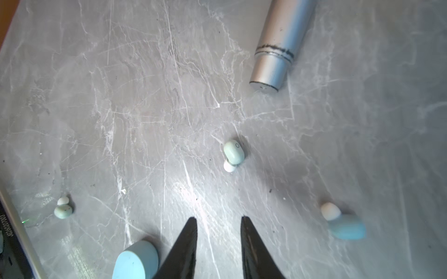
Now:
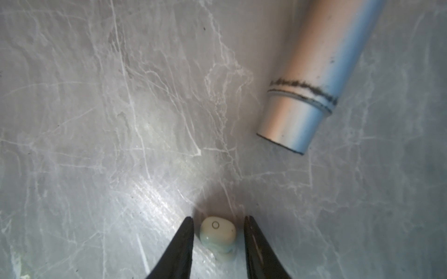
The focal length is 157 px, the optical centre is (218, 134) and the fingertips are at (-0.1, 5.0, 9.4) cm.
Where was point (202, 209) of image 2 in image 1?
[221, 141]
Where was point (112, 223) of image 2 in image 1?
[169, 154]
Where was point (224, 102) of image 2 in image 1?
[232, 72]
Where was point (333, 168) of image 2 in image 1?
[309, 104]
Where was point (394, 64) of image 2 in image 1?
[348, 27]
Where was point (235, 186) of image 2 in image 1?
[241, 124]
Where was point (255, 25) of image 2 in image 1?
[249, 24]
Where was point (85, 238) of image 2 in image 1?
[155, 164]
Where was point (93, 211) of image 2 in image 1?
[159, 148]
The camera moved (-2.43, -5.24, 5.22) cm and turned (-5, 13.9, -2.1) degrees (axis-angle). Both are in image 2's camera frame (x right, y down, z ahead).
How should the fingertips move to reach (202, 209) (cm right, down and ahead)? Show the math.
Match in image 1: (221, 141)
Lens distortion: small
With the camera's turn undone = (221, 141) rotated by (5, -13.9, 2.1) degrees = (182, 127)
Parallax in y = 127 − 209 = -82 px
Pixels from centre = 127 − 134 = -7 px
Depth = (focal length × move down − pixels from centre × move ahead) ÷ parallax = (157 × (-5.24) − (-7) × 5.22) ÷ (-82) = (-822.68 − (-36.54)) ÷ (-82) = -786.14 ÷ (-82) = 9.6 cm
Right of the camera ≈ -0.9 cm
Down from the camera ≈ 4.3 cm
Offset = (right, down, depth) − fingertips = (-0.9, 4.3, 9.6) − (-0.1, 5.0, 9.4) = (-0.8, -0.7, 0.2) cm
Is that point where the fingertips would close? yes
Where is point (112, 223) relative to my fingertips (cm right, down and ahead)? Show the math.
Match in image 1: (169, 154)
Lens distortion: small
With the camera's turn undone = (169, 154) rotated by (5, -13.9, 2.1) degrees = (123, 139)
Parallax in y = 139 − 223 = -84 px
Pixels from centre = 139 − 134 = 5 px
Depth = (focal length × move down − pixels from centre × move ahead) ÷ parallax = (157 × (-5.24) − 5 × 5.22) ÷ (-84) = (-822.68 − 26.1) ÷ (-84) = -848.78 ÷ (-84) = 10.1 cm
Right of the camera ≈ -6.8 cm
Down from the camera ≈ 5.4 cm
Offset = (right, down, depth) − fingertips = (-6.8, 5.4, 10.1) − (-0.1, 5.0, 9.4) = (-6.7, 0.4, 0.7) cm
Is that point where the fingertips would close? no
